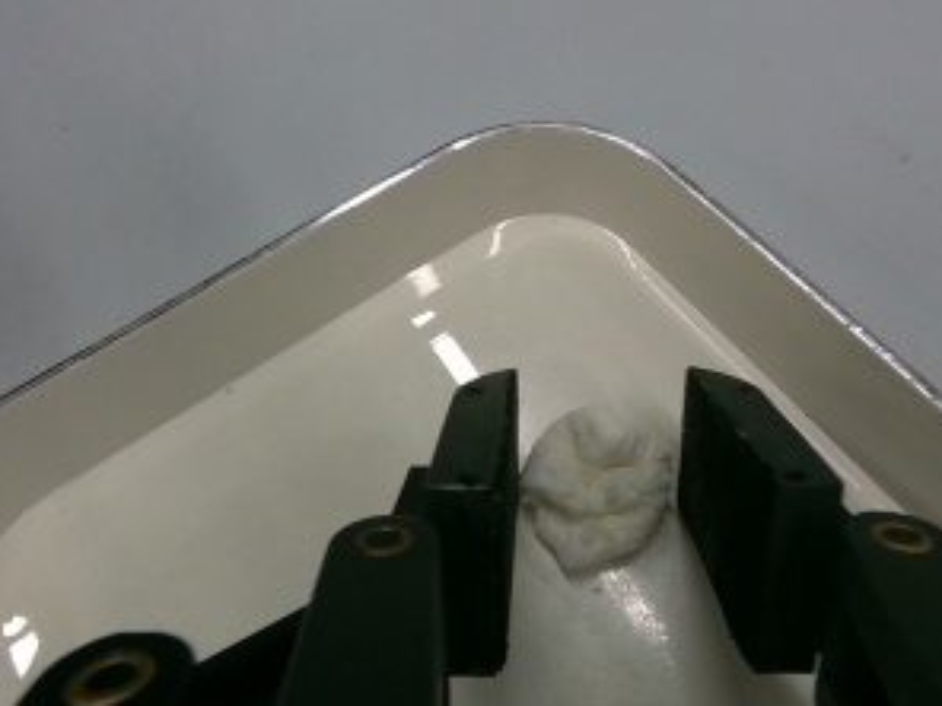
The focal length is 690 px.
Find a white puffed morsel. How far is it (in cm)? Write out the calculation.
Location: (596, 465)
Endpoints: (541, 539), (647, 434)
Size in pixels = √((647 − 541)² + (539 − 434)²) = 149 px
Actual size ≈ 2.3 cm
Depth = focal length × actual size / size in pixels = 690 × 2.3 / 149 = 10.7 cm
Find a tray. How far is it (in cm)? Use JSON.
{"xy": [128, 500], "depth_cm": 11.9}
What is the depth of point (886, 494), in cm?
11.0
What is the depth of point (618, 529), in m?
0.101
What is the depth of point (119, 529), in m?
0.117
